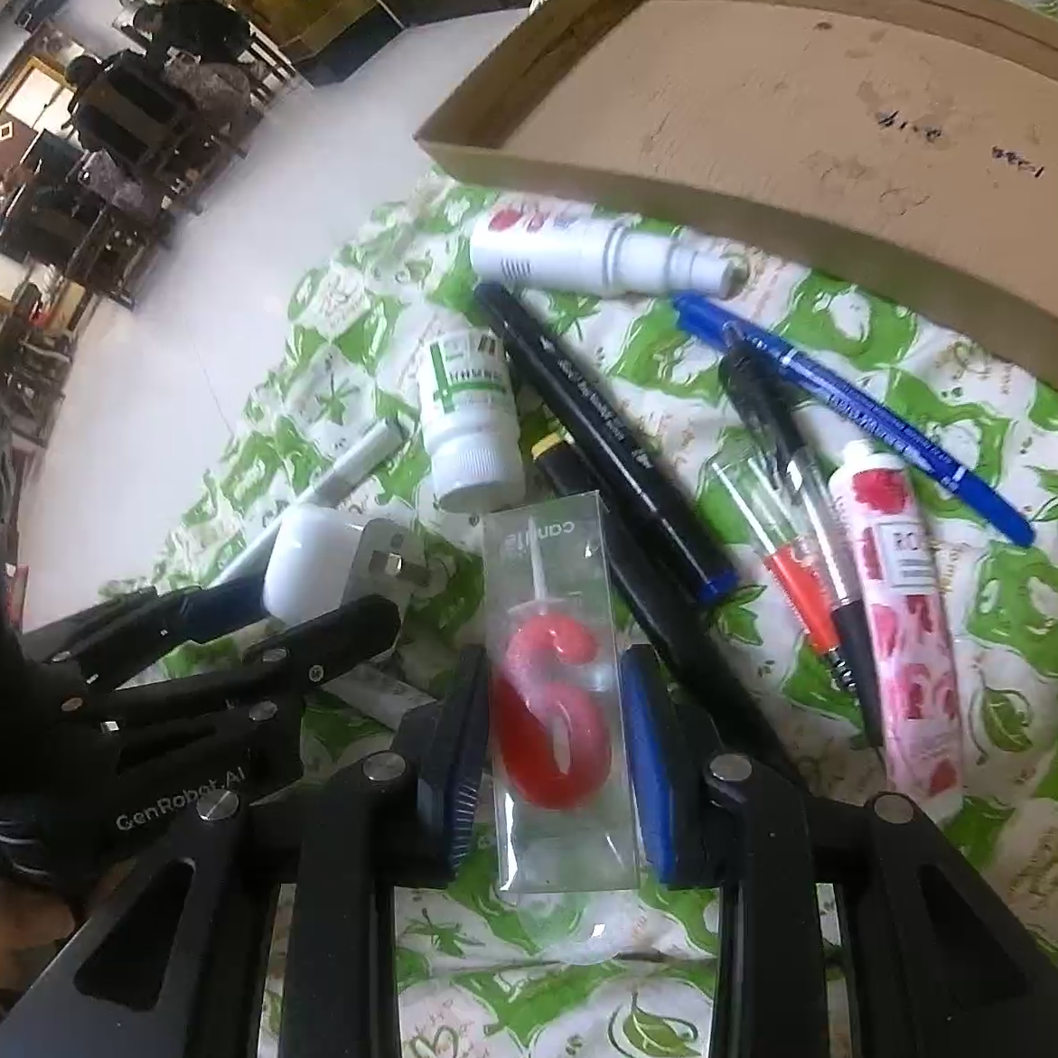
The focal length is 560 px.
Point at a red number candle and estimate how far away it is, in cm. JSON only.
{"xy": [550, 707], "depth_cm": 11.3}
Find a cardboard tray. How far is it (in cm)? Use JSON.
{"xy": [818, 118], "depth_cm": 16.4}
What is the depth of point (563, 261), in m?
0.18
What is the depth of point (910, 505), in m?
0.12
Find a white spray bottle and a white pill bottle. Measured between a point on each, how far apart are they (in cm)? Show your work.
White spray bottle: at (600, 254), depth ≈ 17.5 cm
White pill bottle: at (468, 416), depth ≈ 17.2 cm
Offset in the image plane ≈ 7.3 cm
Depth offset = 17.5 - 17.2 = 0.3 cm
Distance = √(offset in the image plane² + depth offset²) = √(7.3² + 0.3²) = 7.3 cm
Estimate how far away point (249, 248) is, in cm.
156.5
